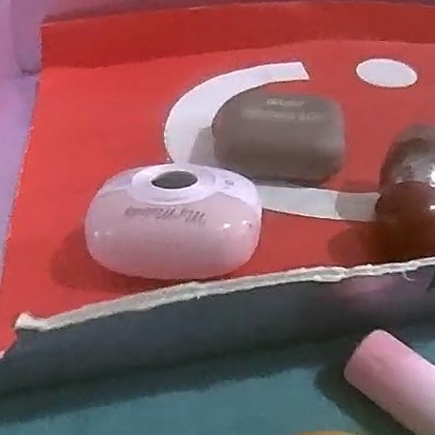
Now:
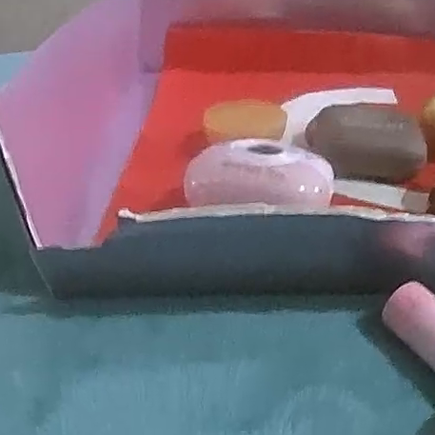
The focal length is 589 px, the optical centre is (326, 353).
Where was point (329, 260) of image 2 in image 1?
[277, 322]
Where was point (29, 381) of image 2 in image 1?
out of view
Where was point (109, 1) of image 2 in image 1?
out of view
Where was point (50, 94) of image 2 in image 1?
out of view
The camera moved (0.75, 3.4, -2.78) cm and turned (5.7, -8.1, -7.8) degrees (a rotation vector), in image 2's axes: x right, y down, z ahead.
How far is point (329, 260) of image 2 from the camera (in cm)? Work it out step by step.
In image 1: (277, 322)
Lens distortion: small
With the camera's turn undone = (277, 322) rotated by (-5.7, 8.1, 7.8) degrees = (361, 380)
Parallax in y = 380 - 260 = 120 px
Pixels from centre = 380 - 353 = 27 px
Depth = (focal length * move down - pixels from centre * move ahead) / parallax = (589 * 3.4 - 27 * (-2.78)) / 120 = (2002.6 - (-75.06)) / 120 = 2077.66 / 120 = 17.3 cm
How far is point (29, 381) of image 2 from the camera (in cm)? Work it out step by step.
In image 1: out of view, so can't triangulate
Estimated depth ~ 15.4 cm
